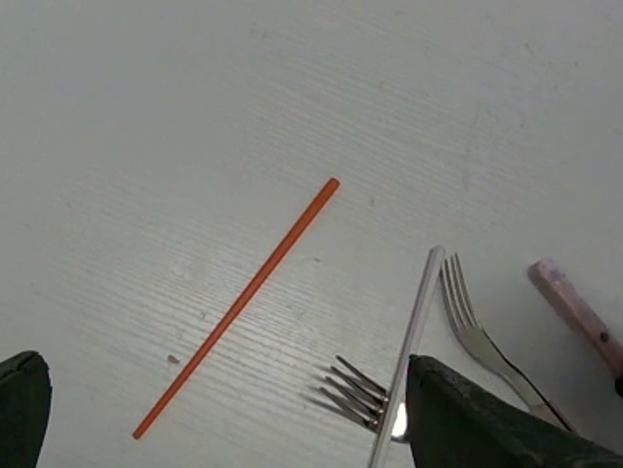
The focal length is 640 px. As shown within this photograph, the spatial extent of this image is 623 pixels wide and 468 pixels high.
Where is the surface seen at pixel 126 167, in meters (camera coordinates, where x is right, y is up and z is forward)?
(-0.108, 0.039, 0.371)

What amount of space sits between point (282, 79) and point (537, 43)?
18.2 centimetres

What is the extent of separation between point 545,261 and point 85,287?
0.277 m

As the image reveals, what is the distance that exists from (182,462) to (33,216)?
0.523ft

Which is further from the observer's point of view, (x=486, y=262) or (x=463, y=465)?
(x=486, y=262)

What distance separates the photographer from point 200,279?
360 millimetres

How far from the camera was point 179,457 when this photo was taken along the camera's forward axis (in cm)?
32.7

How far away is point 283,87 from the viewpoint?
410 millimetres

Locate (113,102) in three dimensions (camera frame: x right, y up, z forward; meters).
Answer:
(-0.118, 0.078, 0.382)

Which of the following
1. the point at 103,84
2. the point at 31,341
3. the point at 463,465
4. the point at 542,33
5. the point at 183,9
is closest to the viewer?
the point at 463,465

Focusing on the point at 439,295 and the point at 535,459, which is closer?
the point at 535,459

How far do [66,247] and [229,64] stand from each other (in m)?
0.153

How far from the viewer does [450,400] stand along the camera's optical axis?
4.58 inches

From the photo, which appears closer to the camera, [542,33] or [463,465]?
[463,465]

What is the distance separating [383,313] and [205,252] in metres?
0.110

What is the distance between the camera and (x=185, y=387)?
340 mm

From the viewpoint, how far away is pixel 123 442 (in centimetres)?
32.3

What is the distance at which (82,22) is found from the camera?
39.4cm

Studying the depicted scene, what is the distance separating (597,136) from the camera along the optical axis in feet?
1.486

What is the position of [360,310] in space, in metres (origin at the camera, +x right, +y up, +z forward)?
(0.028, -0.045, 0.377)

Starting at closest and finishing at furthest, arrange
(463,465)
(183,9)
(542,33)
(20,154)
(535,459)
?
(535,459) → (463,465) → (20,154) → (183,9) → (542,33)

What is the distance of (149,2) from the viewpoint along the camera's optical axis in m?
0.408

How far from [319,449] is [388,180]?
0.549 feet
